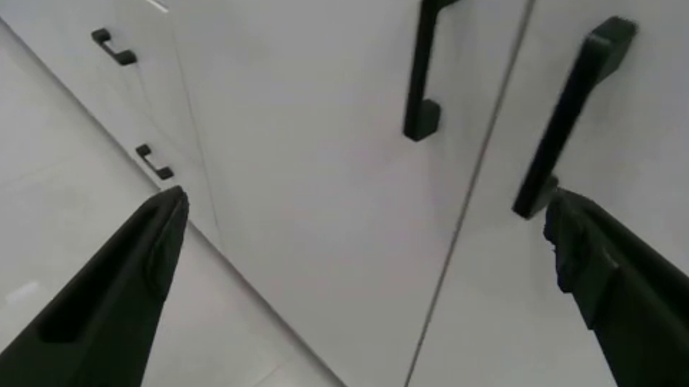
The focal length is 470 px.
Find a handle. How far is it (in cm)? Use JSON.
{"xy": [608, 40], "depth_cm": 15.6}
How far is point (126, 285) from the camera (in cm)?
8.6
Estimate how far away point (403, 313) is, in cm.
41.5
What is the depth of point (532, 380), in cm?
31.2
